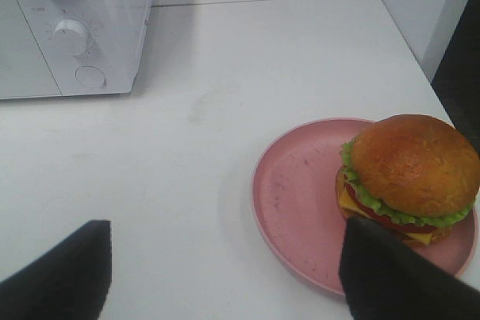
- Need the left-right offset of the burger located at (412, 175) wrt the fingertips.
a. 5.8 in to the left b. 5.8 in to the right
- b. 5.8 in to the right
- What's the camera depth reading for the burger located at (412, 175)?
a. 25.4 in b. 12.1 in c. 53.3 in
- b. 12.1 in
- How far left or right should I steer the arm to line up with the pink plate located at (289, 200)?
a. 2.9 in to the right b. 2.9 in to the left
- a. 2.9 in to the right
